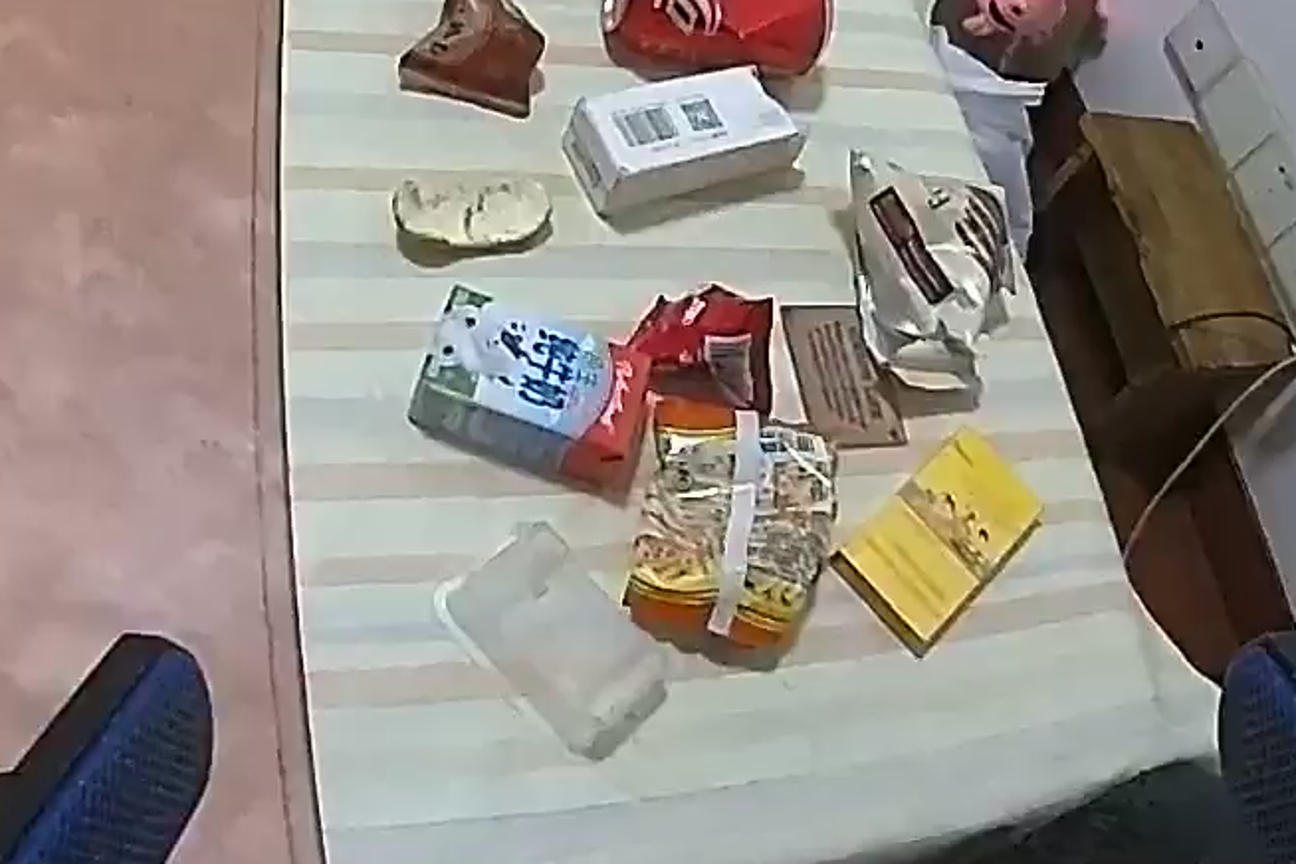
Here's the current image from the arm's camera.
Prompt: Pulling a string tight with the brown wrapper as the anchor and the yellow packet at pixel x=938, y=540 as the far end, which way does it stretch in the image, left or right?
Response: right

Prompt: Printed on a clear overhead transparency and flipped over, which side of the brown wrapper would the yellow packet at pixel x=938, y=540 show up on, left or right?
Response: left

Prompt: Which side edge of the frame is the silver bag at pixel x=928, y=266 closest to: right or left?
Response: right

